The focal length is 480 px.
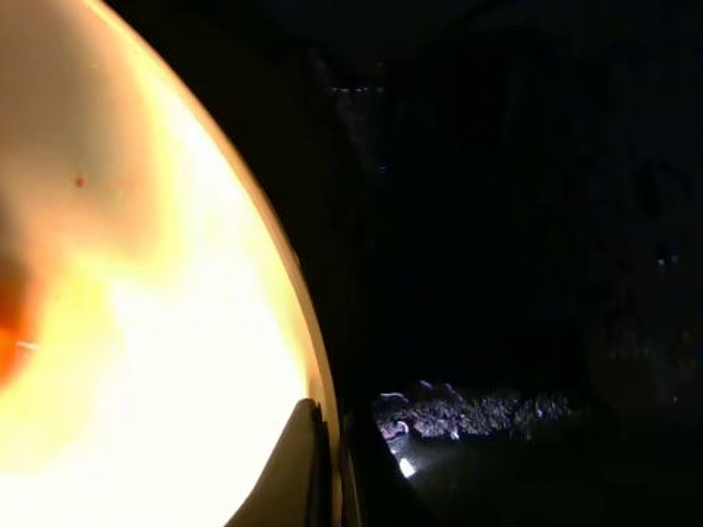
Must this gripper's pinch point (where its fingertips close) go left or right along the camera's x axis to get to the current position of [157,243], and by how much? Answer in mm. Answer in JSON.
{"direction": "left", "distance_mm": 33}

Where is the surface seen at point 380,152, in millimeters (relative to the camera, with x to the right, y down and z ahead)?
(5, -19, 84)

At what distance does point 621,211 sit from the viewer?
0.079m

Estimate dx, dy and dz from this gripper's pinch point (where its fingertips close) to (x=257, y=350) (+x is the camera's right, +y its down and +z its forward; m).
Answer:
(-0.013, -0.017, 0.002)

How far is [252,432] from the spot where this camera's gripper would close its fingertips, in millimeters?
17

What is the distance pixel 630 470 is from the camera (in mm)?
92

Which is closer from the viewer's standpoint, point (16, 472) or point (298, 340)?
point (298, 340)

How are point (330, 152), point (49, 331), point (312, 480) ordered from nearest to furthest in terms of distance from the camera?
point (312, 480), point (330, 152), point (49, 331)

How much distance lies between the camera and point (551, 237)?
8.3cm

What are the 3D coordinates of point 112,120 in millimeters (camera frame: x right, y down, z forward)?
(-46, -27, 88)

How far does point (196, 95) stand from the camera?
0.083 meters

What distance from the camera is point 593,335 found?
86 millimetres

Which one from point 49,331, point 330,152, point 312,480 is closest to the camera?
point 312,480

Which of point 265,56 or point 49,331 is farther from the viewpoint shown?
point 49,331

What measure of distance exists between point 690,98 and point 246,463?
4.15 inches

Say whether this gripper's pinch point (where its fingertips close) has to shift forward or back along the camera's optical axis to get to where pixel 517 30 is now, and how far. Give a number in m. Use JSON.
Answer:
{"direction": "back", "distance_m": 0.020}

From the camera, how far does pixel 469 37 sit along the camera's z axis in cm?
7.6

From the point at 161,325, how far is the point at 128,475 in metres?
0.043

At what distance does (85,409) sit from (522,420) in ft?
0.324

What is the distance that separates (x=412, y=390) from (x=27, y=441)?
0.335ft

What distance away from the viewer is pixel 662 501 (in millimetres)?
93

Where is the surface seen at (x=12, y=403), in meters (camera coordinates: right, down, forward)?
(-0.087, 0.036, 0.115)

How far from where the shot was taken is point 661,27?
7.1cm

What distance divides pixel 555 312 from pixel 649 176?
0.026 metres

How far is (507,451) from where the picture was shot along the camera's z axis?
94 mm
